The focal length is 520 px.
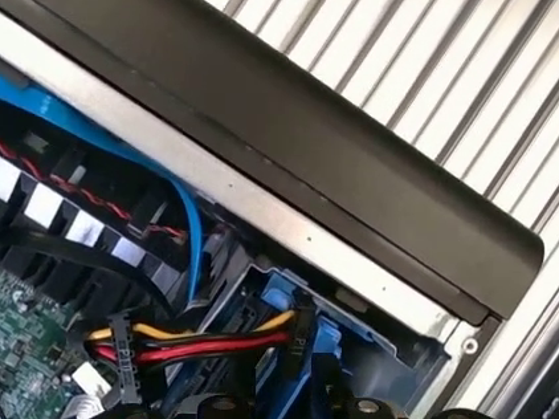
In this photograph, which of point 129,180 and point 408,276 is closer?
point 408,276

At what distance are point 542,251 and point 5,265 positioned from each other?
210mm

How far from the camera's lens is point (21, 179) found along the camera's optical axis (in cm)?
21.4

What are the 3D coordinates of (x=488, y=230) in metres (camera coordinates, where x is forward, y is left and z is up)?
(0.167, -0.065, -0.007)

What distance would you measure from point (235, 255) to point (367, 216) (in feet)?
0.262

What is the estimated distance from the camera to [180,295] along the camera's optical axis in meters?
0.224

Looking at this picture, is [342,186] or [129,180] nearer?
[342,186]

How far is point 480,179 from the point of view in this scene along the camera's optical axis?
0.351 meters

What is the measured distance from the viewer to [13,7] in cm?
14.5

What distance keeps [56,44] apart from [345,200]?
3.78 inches

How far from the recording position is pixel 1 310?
0.293 m

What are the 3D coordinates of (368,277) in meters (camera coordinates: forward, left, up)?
(0.162, -0.027, -0.021)

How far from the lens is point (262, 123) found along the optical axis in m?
0.154

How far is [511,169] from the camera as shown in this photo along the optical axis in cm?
35.5

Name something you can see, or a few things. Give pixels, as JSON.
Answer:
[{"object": "disk", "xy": [289, 386]}]

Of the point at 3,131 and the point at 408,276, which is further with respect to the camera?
the point at 3,131

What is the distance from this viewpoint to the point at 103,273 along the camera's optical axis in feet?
0.745
